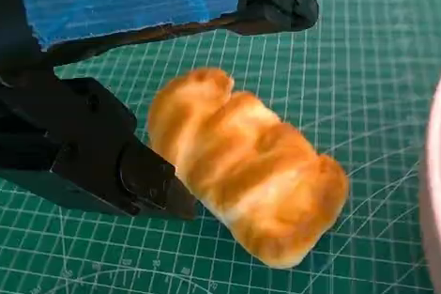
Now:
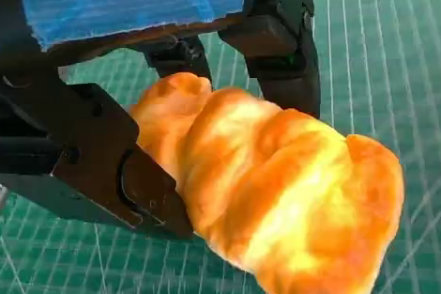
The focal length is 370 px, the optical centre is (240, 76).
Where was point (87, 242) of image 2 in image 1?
[52, 229]
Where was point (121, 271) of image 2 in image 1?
[82, 257]
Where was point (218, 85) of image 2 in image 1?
hidden
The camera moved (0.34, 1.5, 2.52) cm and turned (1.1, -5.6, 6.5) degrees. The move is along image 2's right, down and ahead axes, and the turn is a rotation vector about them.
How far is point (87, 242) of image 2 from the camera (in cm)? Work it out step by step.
Same point in image 1: (52, 229)
Lens distortion: small
With the camera's turn undone = (52, 229) rotated by (-1.1, 5.6, -6.5) degrees = (112, 249)
Disparity in x = 112 − 87 = 25 px
Pixels from centre = 112 − 240 = -128 px
Depth = (focal length × move right − pixels from centre × move ahead) / disparity = (370 × 0.34 − (-128) × 2.52) / 25 = (125.8 − (-322.56)) / 25 = 448.36 / 25 = 17.9 cm
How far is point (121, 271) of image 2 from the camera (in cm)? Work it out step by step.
Same point in image 1: (82, 257)
Lens distortion: small
With the camera's turn undone = (82, 257) rotated by (-1.1, 5.6, -6.5) degrees = (143, 274)
Disparity in x = 143 − 121 = 22 px
Pixels from centre = 143 − 240 = -97 px
Depth = (focal length × move right − pixels from centre × move ahead) / disparity = (370 × 0.34 − (-97) × 2.52) / 22 = (125.8 − (-244.44)) / 22 = 370.24 / 22 = 16.8 cm
